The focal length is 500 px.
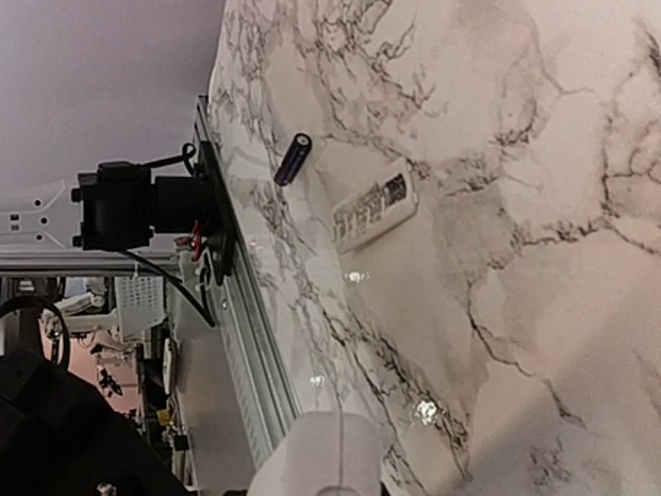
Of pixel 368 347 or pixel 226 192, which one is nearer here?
pixel 368 347

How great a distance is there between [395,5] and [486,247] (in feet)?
0.372

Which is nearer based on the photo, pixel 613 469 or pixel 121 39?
pixel 613 469

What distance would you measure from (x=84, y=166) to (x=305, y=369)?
1.823 ft

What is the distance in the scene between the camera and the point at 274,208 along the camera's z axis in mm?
343

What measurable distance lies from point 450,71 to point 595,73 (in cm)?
6.3

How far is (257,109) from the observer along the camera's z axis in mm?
389

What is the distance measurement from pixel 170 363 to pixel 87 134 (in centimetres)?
43.7

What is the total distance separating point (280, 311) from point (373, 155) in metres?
0.149

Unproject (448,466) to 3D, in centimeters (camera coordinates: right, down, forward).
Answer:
(4.2, 7.6, 16.1)

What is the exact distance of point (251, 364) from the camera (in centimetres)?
39.7

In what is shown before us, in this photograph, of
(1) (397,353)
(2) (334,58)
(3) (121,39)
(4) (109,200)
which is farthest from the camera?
(3) (121,39)

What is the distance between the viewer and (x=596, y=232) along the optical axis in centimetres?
11.1

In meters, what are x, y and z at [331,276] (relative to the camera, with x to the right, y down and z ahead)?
(0.000, 0.014, 0.255)

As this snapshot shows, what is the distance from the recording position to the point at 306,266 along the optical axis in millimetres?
288

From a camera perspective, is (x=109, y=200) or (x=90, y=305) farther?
(x=90, y=305)

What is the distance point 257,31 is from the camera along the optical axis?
390 mm

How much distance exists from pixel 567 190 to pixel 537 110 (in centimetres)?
2.5

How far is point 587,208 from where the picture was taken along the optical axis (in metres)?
0.114

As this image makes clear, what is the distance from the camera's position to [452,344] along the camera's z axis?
164 mm

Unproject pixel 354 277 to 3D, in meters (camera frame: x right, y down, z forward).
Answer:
(0.011, 0.014, 0.231)

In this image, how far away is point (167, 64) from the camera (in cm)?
61.3

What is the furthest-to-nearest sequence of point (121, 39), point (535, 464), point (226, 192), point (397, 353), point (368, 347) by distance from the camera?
point (121, 39) > point (226, 192) > point (368, 347) > point (397, 353) > point (535, 464)
